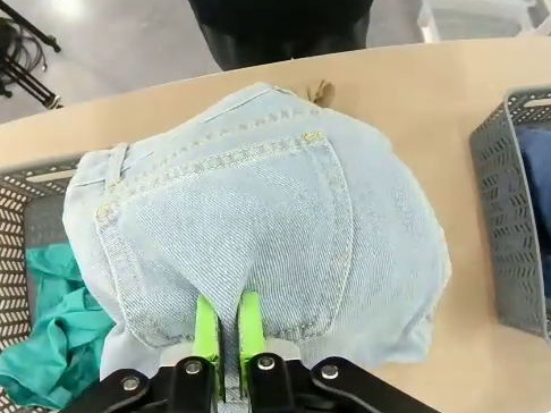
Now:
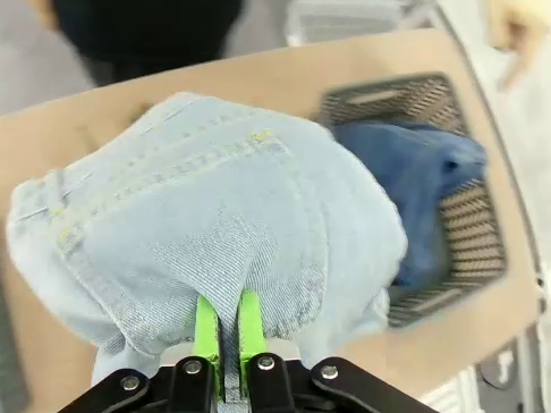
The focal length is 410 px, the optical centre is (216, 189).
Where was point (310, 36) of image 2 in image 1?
[441, 31]
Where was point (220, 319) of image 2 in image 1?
moved
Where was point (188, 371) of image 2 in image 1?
on the gripper
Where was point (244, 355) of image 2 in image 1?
on the gripper
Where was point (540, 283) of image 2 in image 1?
out of view
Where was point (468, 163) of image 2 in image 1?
out of view
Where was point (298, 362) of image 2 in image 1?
on the gripper
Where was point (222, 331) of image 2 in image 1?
moved
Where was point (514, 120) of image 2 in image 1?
out of view
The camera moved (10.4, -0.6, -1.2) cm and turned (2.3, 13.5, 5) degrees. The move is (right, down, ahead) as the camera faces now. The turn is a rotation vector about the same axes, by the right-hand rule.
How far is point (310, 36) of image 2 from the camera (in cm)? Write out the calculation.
In image 1: (441, 31)
Lens distortion: too large to triangulate
Estimated depth ≈ 160.6 cm
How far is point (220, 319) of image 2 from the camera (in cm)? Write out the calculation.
In image 1: it moved, so can't triangulate
Estimated depth ≈ 13.0 cm
